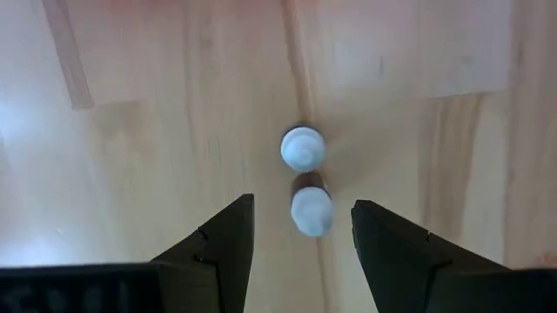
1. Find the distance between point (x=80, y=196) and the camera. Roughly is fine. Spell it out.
One hundred fifty-seven millimetres.
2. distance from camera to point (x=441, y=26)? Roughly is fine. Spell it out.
One hundred thirty millimetres.
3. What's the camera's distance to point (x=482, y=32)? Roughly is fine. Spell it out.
One hundred thirty millimetres.
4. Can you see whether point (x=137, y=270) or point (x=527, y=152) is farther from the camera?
Point (x=527, y=152).
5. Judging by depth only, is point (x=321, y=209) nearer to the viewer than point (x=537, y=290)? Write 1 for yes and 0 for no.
0
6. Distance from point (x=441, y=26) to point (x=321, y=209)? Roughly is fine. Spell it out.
One hundred two millimetres.
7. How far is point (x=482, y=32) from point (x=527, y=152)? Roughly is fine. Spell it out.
Sixty-five millimetres.
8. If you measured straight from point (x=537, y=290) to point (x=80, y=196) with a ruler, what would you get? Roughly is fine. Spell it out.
One hundred ninety millimetres.
